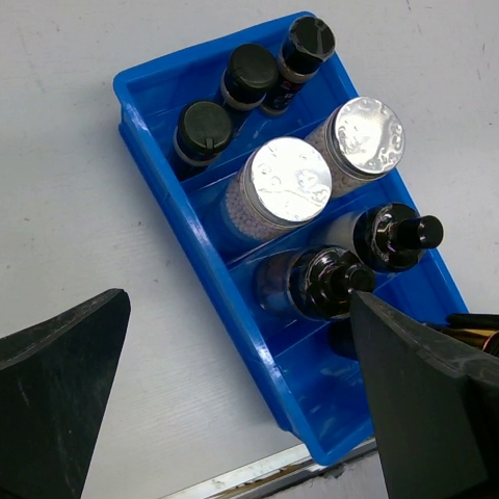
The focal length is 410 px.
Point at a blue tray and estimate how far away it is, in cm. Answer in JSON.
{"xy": [312, 387], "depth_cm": 40.8}
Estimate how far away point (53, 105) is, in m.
0.367
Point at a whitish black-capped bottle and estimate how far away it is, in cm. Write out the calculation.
Location: (309, 44)
Opposite edges: (278, 54), (309, 79)
Size in pixels = √((309 - 278)² + (79 - 54)²) = 40 px
True size ≈ 3.4 cm
Distance from the camera = focal length · true size / size in pixels = 410 · 3.4 / 40 = 34.9 cm
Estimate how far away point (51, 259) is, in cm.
35.2
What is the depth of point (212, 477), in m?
0.374
